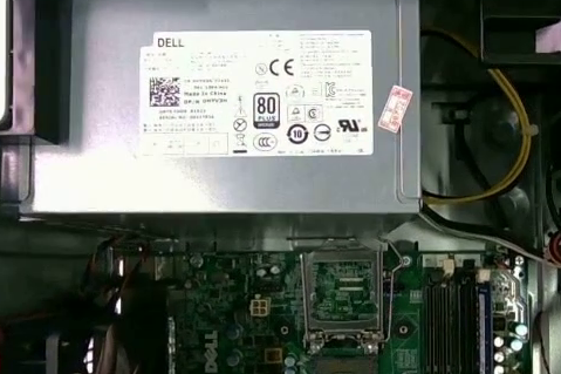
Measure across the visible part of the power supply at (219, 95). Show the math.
Actual size: about 11.6 cm
Edges: (71, 95), (419, 96)
Size in pixels = sqrt((419 - 71)^2 + (96 - 95)^2) = 348 px
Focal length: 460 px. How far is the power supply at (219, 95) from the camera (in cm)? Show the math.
Distance = focal length * actual size / size in pixels = 460 * 11.6 / 348 = 15.3 cm
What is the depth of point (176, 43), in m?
0.154
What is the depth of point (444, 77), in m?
0.286
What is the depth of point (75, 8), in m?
0.153
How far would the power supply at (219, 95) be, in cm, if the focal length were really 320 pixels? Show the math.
Distance = focal length * actual size / size in pixels = 320 * 11.6 / 348 = 10.7 cm
